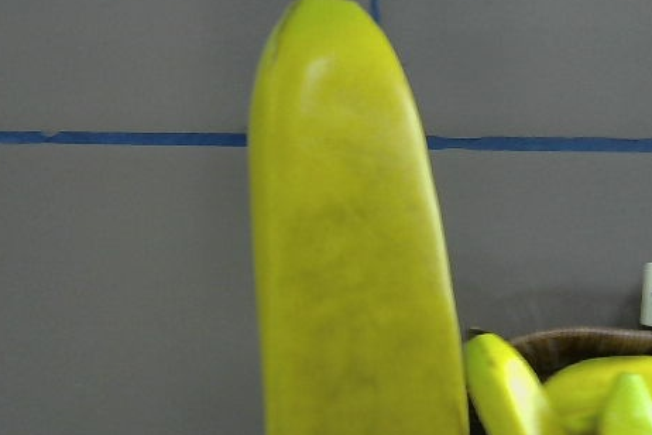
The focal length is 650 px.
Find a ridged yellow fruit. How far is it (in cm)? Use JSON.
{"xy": [364, 393], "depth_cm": 11.6}
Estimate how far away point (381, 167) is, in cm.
12.4
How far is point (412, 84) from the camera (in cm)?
47.5
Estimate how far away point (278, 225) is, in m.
0.126
